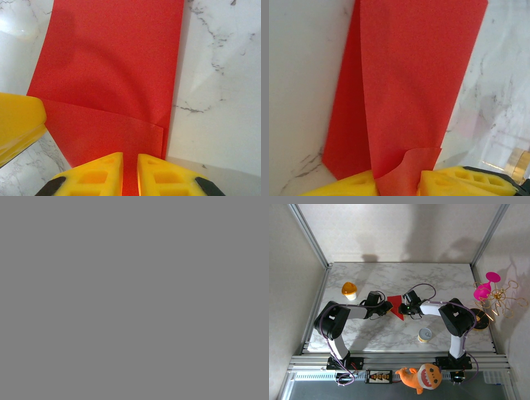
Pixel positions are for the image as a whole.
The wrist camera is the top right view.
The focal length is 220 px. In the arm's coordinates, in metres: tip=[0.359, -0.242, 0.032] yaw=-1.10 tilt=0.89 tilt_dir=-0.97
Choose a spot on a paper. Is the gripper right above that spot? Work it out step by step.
Paper: pixel (411, 64)
Where the gripper would land: (391, 175)
Error right in the picture ≈ 0.030 m
Error up in the picture ≈ 0.043 m
Picture right, in the arm's axes = (cos(yaw), sin(yaw)) = (cos(-1.10), sin(-1.10)) = (0.454, -0.891)
Picture up, in the arm's axes = (-sin(yaw), cos(yaw)) = (0.891, 0.454)
Move = error right × picture right + error up × picture up = 0.030 × (0.454, -0.891) + 0.043 × (0.891, 0.454) = (0.052, -0.007) m
Goal = tip + move = (0.359, -0.242) + (0.052, -0.007) = (0.411, -0.249) m
Length of the move = √(0.052² + (-0.007)²) = 0.052 m
Lined up (within 0.02 m)? 0.052 ≥ 0.02, so no
